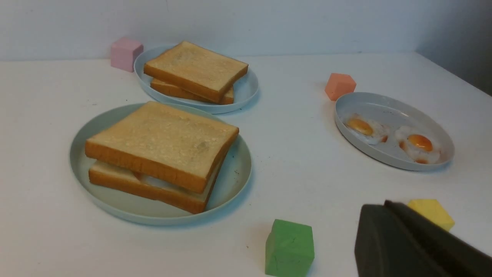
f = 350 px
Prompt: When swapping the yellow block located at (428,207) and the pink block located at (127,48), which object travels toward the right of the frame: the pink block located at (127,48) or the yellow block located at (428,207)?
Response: the pink block

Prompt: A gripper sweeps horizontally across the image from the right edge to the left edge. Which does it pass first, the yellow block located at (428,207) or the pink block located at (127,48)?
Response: the yellow block

